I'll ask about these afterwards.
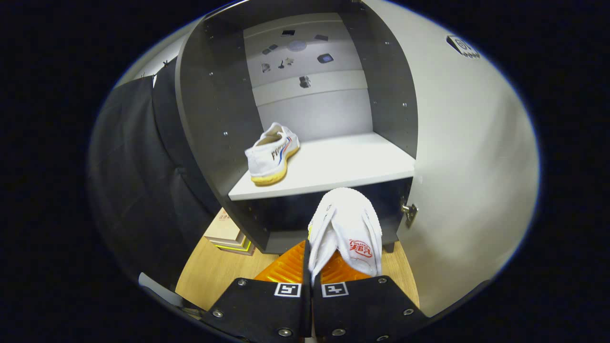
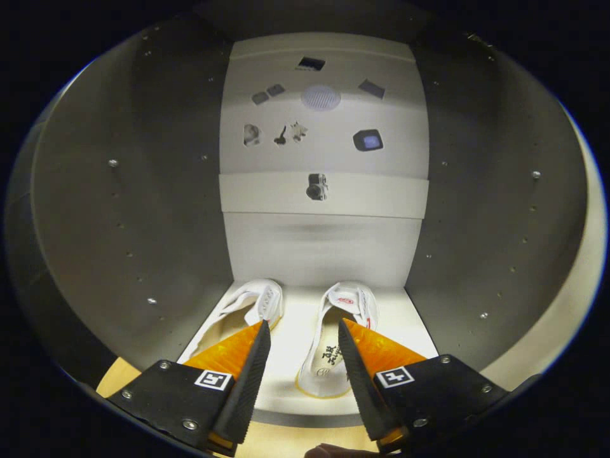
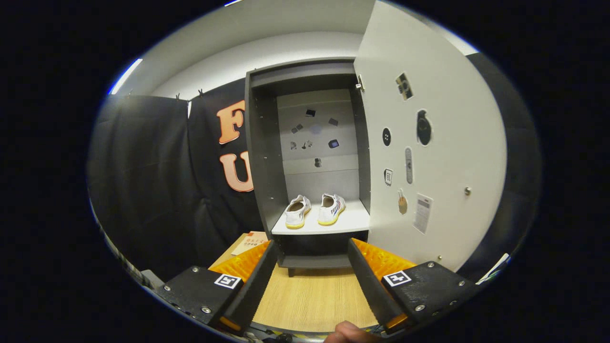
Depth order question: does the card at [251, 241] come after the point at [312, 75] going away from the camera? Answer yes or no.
Yes
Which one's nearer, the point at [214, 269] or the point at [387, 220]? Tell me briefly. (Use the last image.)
That's the point at [214, 269].
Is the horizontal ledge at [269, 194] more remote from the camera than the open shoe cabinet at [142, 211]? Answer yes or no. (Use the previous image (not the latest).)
Yes
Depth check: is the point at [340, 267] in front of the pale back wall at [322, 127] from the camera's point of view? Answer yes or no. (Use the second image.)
No
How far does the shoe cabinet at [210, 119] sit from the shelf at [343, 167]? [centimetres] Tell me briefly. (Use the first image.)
About 25.7 cm apart.
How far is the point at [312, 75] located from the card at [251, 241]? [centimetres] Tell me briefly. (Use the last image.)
They're about 85.3 cm apart.
